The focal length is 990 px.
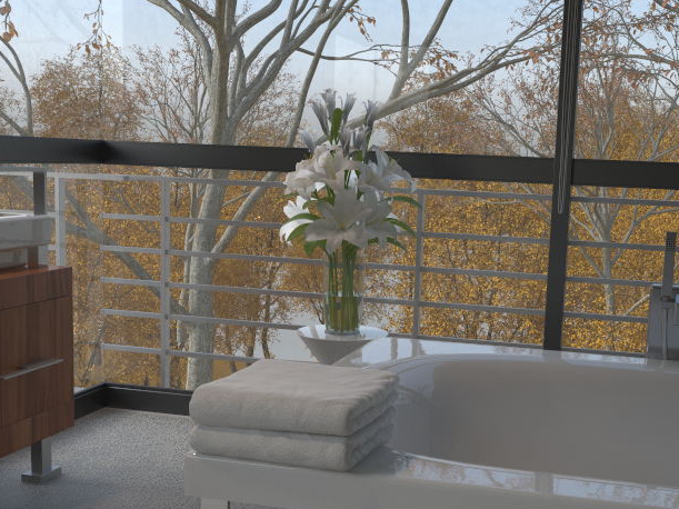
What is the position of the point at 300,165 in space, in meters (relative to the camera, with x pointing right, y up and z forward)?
(-0.12, 0.28, 3.17)

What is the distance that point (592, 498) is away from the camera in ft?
5.33

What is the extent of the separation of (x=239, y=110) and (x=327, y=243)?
47.8ft

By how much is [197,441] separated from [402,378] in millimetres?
926

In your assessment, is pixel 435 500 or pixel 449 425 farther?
pixel 449 425

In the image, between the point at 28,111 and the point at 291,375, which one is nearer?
the point at 291,375

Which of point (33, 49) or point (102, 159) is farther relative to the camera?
point (33, 49)

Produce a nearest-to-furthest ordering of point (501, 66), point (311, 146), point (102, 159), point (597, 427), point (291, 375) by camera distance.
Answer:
point (291, 375) → point (597, 427) → point (311, 146) → point (102, 159) → point (501, 66)

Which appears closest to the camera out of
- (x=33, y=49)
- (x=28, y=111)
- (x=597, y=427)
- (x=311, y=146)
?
(x=597, y=427)

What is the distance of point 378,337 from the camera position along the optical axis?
3069 millimetres

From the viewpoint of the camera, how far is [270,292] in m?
8.13

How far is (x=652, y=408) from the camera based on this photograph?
265 centimetres

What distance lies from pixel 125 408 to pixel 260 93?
543 inches

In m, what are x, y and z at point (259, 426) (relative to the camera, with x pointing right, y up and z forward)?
(-0.14, -0.31, 1.78)

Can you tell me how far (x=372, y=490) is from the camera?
173 centimetres

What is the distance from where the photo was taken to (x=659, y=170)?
335 centimetres

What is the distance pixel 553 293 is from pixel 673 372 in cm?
83

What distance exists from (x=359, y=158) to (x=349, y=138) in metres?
0.14

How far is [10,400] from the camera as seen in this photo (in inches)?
107

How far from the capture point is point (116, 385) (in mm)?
4085

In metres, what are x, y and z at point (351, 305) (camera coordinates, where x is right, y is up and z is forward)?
(0.04, -0.17, 3.21)

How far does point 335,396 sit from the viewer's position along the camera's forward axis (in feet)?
5.82

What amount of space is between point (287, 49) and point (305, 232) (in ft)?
45.5
